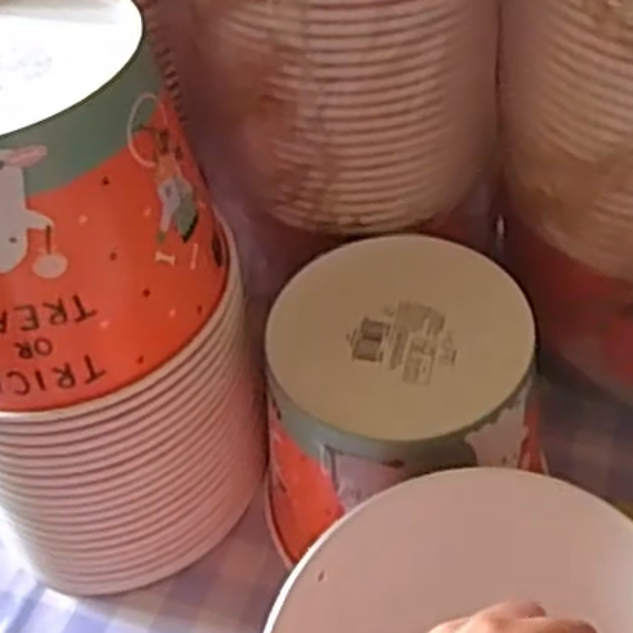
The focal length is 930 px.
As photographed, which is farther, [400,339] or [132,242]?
[400,339]

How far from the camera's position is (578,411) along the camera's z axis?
22.16 inches

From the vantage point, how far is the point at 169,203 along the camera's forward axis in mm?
400

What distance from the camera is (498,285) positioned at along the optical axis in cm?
47.3

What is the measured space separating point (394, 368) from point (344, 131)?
118 millimetres

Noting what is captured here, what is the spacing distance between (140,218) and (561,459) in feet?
0.982

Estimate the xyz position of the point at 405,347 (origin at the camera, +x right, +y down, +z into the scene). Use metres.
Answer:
(0.044, 0.014, 0.461)

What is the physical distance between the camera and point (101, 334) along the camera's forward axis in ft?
1.329

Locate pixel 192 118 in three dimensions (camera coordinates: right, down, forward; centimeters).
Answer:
(-6.8, -11.0, 50.7)

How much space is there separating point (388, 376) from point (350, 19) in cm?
16.8

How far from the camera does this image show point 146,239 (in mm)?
394

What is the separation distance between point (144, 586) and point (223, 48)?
29.0 cm

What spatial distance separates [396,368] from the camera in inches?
17.75

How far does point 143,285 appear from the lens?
0.404m

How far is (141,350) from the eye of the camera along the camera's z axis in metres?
0.420

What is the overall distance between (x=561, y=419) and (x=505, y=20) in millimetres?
252

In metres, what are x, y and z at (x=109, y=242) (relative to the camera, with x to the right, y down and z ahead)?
(-0.084, -0.031, 0.382)

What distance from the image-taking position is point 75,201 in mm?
365
